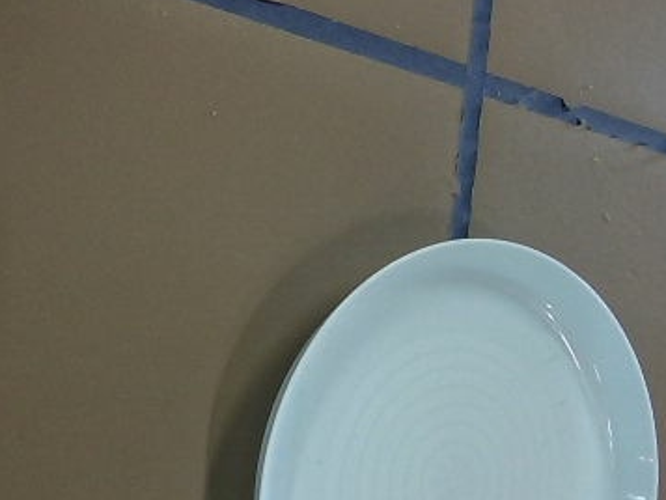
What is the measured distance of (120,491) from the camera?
0.27 m

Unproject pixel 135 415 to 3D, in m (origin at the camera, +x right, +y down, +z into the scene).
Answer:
(-0.064, 0.053, 0.276)

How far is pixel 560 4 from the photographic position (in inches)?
15.06

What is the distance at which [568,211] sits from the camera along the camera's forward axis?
1.246 ft

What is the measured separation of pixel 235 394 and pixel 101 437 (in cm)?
4.8

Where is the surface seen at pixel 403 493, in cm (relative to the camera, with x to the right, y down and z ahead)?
(2.7, 9.2, 32.5)

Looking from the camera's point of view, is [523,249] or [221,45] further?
[523,249]

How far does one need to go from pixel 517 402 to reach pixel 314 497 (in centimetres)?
10.0

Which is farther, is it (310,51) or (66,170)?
(310,51)

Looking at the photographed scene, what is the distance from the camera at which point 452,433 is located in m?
0.34

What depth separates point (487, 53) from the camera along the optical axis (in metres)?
0.36

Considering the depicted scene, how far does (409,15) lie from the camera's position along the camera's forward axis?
1.117 feet

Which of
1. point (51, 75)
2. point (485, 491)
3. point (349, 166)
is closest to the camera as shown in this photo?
point (51, 75)

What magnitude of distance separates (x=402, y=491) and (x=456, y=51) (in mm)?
174

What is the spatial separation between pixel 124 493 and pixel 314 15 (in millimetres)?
179

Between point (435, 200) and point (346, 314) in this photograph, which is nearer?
point (346, 314)

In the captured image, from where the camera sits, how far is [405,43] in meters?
0.34

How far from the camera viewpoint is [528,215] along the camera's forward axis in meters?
0.37

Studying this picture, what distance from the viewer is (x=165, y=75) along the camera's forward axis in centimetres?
28.7

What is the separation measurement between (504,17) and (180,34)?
0.15m

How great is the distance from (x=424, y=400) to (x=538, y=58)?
154mm

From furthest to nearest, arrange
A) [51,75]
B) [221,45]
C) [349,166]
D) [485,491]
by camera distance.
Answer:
[485,491], [349,166], [221,45], [51,75]

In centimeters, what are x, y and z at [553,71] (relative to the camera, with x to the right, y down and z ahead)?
(9.4, -7.6, 37.9)
